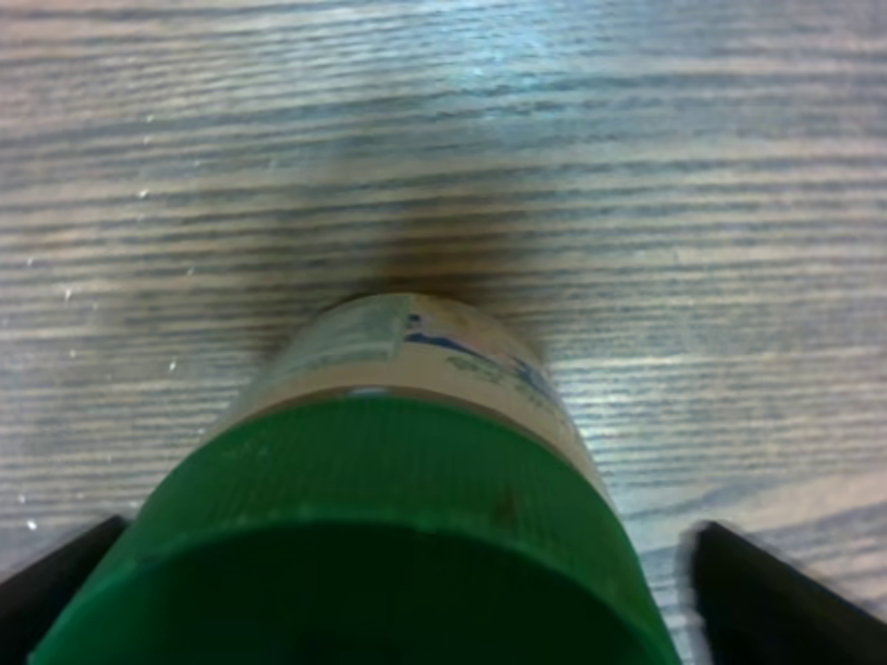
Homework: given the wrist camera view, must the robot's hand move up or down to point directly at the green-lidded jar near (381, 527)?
up
